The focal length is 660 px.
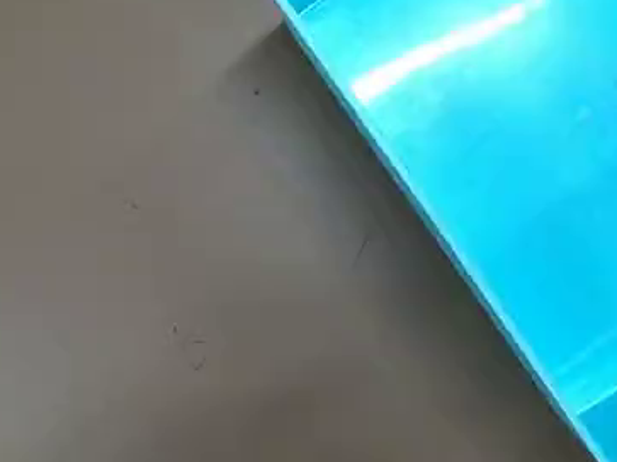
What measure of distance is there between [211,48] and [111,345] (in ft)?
0.646

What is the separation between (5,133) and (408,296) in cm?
27.4

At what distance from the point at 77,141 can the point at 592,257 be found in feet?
1.060

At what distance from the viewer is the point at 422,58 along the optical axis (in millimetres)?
404

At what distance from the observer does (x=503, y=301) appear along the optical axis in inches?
16.01

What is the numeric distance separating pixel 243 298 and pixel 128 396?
0.328 ft

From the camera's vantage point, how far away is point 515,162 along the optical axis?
40.5 cm

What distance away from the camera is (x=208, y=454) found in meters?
0.413

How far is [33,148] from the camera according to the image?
1.345 feet

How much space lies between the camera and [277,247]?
409mm

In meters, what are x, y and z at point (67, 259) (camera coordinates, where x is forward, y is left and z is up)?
(0.411, 0.155, -0.018)

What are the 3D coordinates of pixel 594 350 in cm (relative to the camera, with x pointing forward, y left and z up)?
(40.7, -17.3, -7.3)

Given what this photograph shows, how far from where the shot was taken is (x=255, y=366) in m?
0.411

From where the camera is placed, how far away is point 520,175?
0.405 metres

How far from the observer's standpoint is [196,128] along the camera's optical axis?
0.408 m

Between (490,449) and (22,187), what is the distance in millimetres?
339

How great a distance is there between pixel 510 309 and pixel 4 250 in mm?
321

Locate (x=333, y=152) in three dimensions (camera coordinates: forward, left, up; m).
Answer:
(0.407, -0.015, 0.048)
